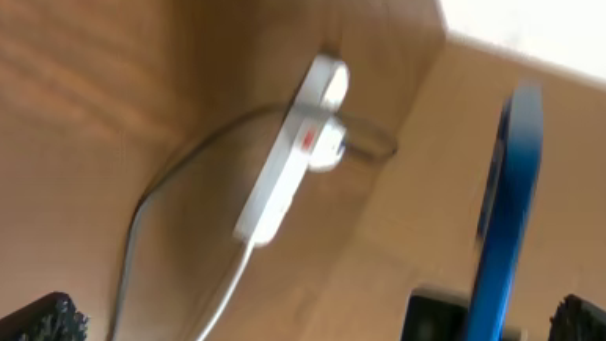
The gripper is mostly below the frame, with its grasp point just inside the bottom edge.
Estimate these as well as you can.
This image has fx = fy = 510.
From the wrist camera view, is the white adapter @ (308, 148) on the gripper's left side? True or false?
True.
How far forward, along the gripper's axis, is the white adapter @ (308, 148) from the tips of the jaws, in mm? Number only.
378
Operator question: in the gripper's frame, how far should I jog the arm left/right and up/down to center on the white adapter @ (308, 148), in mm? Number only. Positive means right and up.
[-12, -153]
